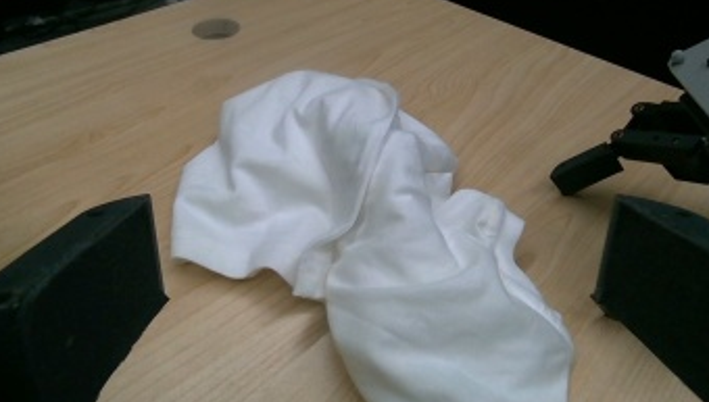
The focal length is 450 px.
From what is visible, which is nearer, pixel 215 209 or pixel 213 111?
pixel 215 209

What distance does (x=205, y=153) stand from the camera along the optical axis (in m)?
0.31

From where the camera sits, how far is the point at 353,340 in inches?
7.88

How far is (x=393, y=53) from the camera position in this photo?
1.471 feet

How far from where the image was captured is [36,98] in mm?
361

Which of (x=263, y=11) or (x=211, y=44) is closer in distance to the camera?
(x=211, y=44)

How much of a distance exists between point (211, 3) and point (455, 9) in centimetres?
28.7

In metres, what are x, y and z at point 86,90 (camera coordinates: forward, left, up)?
(0.373, 0.230, 0.095)

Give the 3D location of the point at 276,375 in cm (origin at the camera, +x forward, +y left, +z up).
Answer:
(21.8, 3.8, -8.4)

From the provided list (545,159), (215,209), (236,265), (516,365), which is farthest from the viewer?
(545,159)

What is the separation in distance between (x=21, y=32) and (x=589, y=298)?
84.55 inches

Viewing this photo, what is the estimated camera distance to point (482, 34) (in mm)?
492

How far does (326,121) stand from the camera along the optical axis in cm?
26.6

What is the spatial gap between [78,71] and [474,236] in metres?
0.37

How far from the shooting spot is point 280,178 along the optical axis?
270 mm

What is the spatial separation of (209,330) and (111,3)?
86.80 inches

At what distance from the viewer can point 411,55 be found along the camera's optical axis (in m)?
0.45
